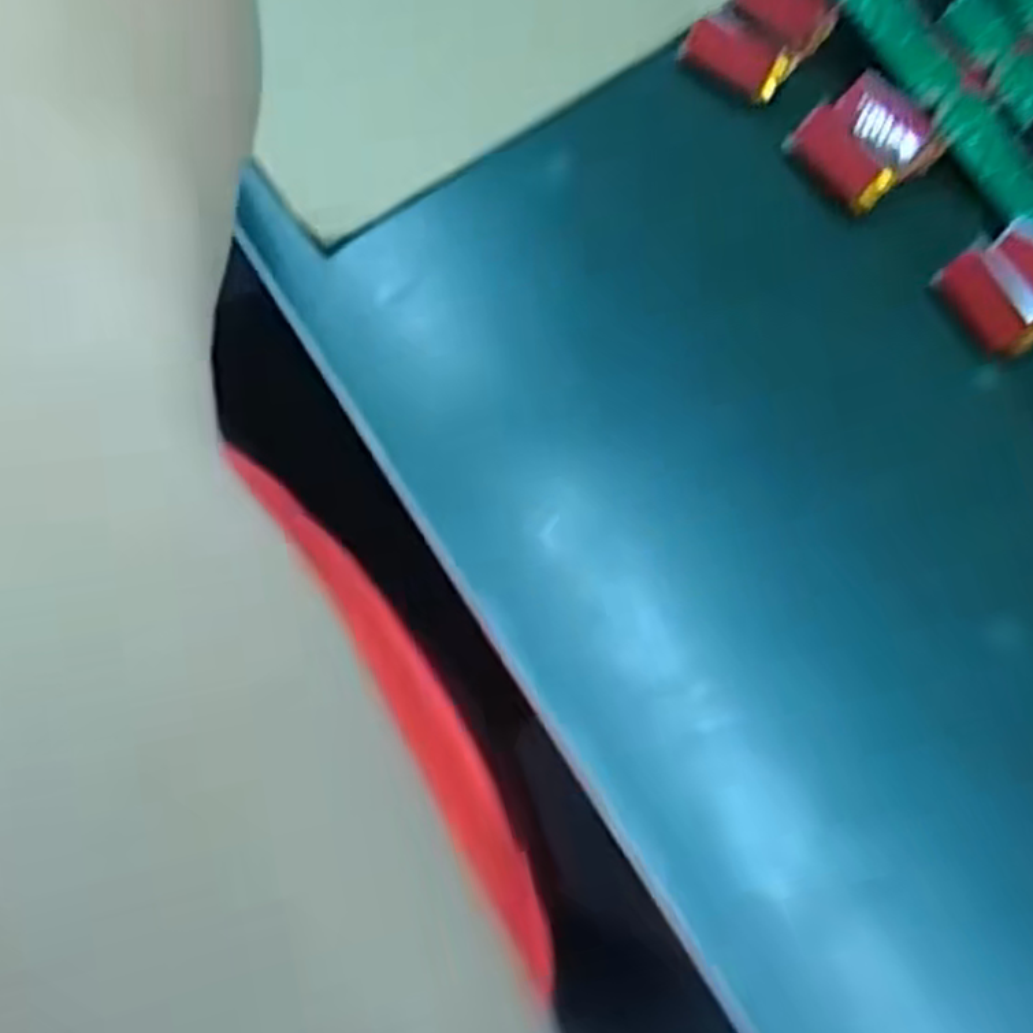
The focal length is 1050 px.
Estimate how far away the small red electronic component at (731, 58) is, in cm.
30.1
